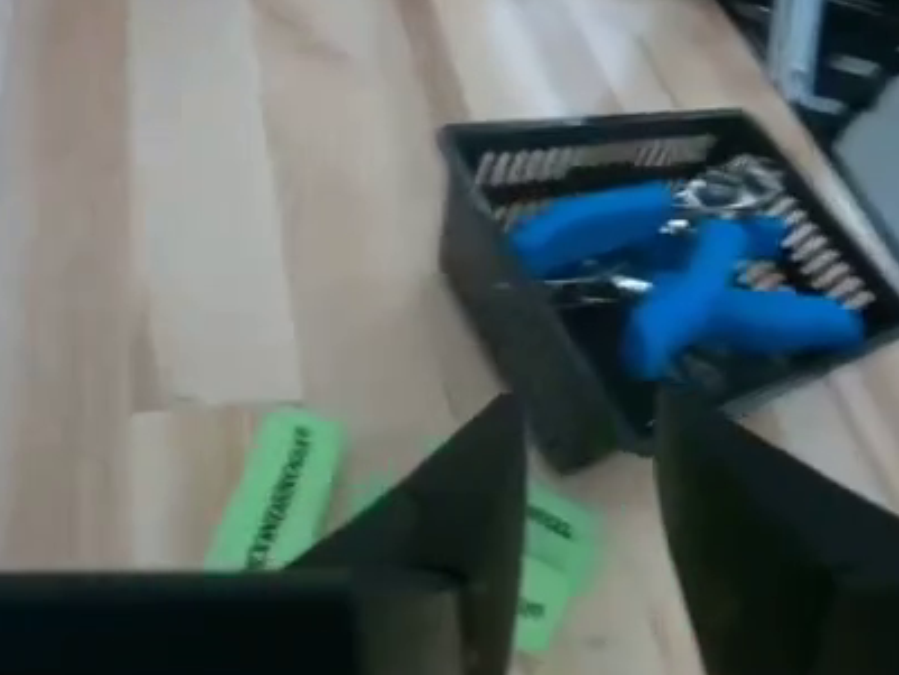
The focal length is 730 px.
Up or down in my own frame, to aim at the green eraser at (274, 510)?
down
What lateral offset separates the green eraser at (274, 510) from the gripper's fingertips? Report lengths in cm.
7cm to the left
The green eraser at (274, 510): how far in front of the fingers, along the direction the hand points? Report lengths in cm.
about 5cm
